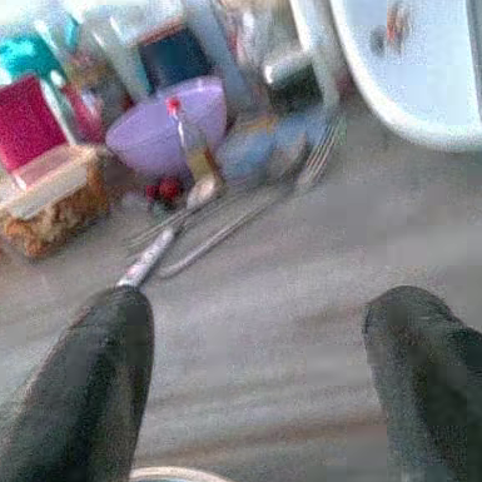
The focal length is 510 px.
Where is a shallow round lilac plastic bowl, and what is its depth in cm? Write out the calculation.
Pixel: (144, 140)
Edge pixels: (128, 166), (222, 87)
Span in the image = sqrt((222 - 128)^2 + (166 - 87)^2) = 123 px
True span ≈ 11.6 cm
Distance = focal length * true span / span in the image = 510 * 11.6 / 123 = 48.1 cm
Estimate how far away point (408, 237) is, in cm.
26.9
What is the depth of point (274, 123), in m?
0.47
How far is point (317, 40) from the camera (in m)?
0.45
